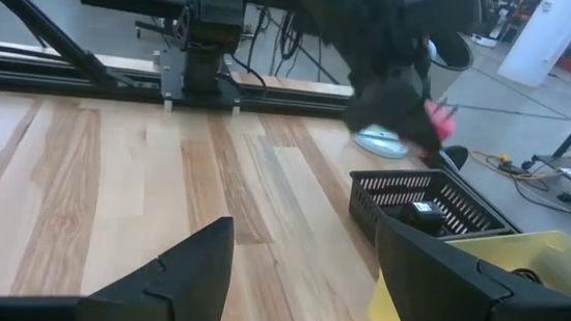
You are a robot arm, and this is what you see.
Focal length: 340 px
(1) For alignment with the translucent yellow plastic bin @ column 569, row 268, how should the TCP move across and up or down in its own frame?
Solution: right: 12.0 in, down: 6.6 in
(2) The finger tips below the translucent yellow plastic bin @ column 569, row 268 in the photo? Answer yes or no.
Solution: no
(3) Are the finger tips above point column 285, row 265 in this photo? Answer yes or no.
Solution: yes
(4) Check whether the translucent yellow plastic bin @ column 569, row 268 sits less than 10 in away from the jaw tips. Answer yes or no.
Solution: no
